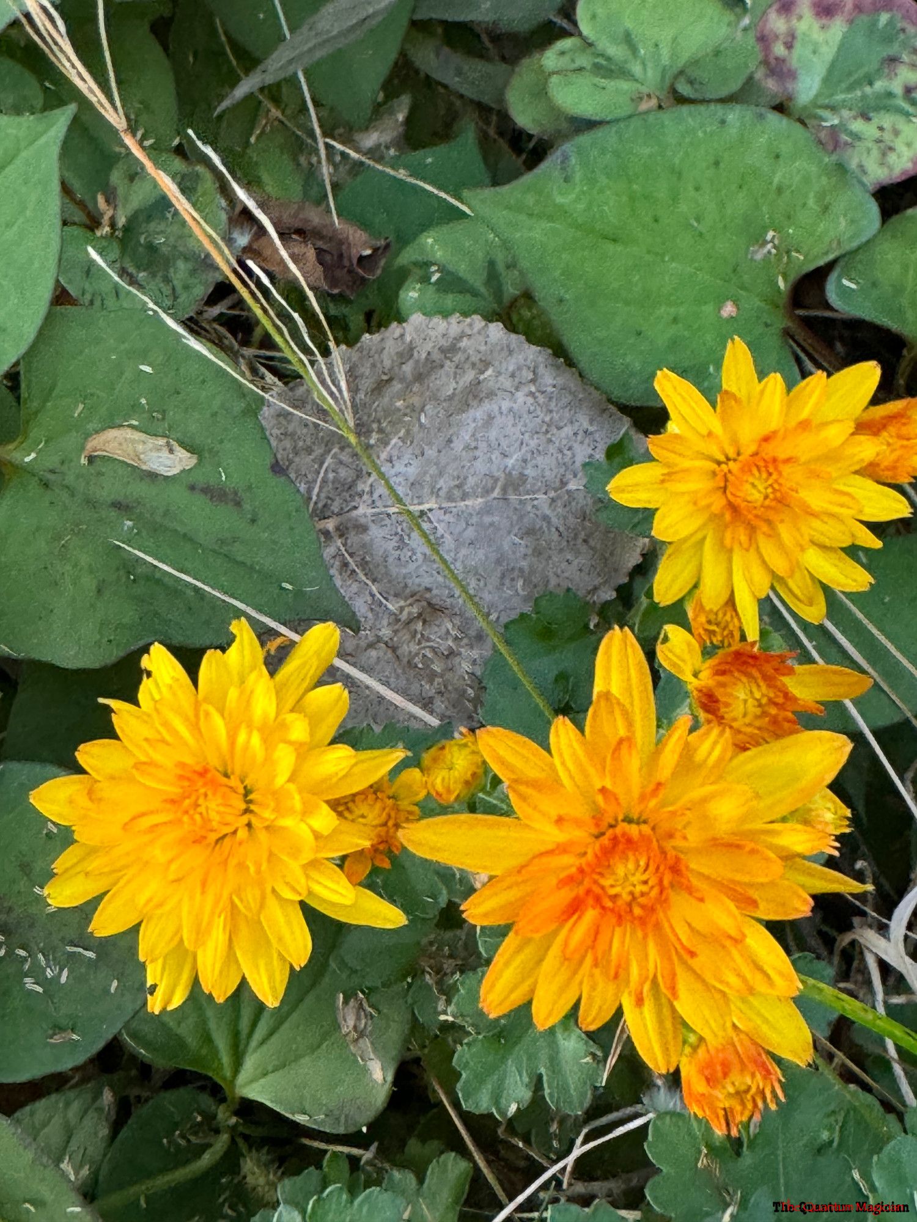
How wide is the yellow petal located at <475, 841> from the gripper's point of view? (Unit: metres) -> 0.006
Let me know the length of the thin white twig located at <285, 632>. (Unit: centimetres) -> 5.3
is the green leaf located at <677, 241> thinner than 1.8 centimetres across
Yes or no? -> No.
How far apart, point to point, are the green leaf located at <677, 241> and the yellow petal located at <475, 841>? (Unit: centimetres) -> 10.2
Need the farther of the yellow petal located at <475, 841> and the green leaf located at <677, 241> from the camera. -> green leaf
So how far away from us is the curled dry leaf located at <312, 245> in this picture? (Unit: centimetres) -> 25.6
